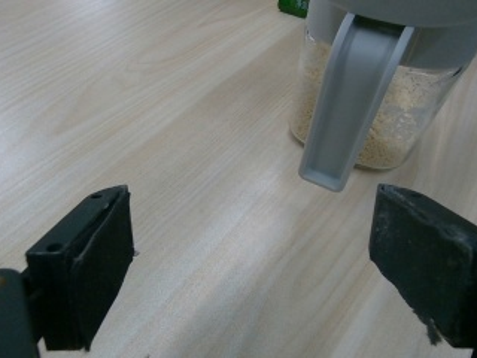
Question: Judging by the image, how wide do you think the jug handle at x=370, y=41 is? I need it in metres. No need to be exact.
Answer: 0.02 metres.

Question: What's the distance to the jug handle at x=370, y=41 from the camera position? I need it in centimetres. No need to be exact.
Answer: 11 centimetres.

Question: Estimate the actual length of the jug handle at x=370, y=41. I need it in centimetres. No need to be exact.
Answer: 7 centimetres.

